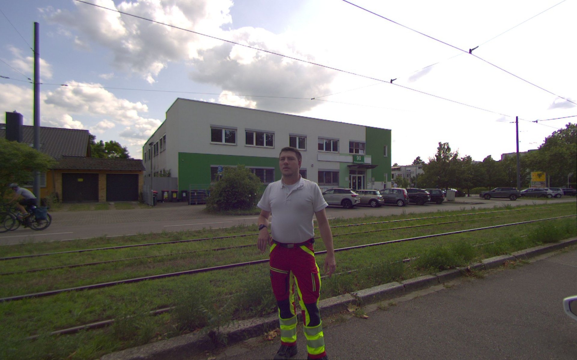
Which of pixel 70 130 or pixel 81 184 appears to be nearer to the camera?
pixel 81 184

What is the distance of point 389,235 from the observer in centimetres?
855

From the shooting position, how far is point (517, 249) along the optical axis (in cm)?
620

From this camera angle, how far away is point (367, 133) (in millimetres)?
40402

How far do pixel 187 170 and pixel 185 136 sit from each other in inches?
124

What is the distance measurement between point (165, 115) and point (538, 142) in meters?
58.2

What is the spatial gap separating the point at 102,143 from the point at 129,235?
39.5 metres

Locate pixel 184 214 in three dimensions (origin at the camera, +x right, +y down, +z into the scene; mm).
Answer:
(-5937, 1709, 16532)

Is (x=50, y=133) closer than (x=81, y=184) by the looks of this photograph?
No

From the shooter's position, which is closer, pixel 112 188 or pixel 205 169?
pixel 112 188

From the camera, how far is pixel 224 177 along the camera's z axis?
18.5 meters

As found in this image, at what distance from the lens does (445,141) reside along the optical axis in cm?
4627

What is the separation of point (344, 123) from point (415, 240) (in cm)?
3183

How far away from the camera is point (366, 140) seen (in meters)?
40.3

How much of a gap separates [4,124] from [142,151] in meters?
27.0

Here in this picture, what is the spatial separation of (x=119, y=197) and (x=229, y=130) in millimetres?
13270

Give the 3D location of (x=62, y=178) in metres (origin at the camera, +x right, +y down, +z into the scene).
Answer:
(-17.75, -0.30, 22.96)

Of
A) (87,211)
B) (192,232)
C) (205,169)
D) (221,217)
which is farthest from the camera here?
(205,169)

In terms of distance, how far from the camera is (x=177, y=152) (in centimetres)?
2718

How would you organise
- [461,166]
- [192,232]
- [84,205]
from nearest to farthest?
[192,232], [84,205], [461,166]

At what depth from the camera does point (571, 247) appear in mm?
6966

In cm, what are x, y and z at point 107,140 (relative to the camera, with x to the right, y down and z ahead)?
(-2608, -568, 4205)

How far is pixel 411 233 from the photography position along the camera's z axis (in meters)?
8.78
